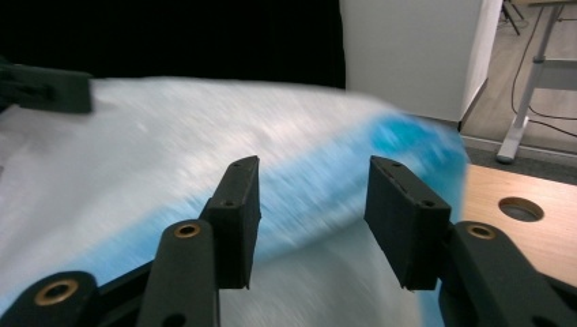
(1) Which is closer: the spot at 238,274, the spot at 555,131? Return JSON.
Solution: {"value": "spot at 238,274"}
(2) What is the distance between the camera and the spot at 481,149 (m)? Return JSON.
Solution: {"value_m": 1.56}
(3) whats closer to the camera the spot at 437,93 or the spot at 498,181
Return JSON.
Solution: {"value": "spot at 498,181"}
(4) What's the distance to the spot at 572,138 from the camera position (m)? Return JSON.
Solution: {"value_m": 1.52}
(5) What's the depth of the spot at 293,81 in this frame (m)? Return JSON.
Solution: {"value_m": 1.71}
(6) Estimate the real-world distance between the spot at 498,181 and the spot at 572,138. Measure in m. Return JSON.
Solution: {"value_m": 1.58}
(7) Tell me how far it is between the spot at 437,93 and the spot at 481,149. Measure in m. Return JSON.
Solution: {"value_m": 0.38}
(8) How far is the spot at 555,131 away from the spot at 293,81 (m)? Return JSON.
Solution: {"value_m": 1.45}
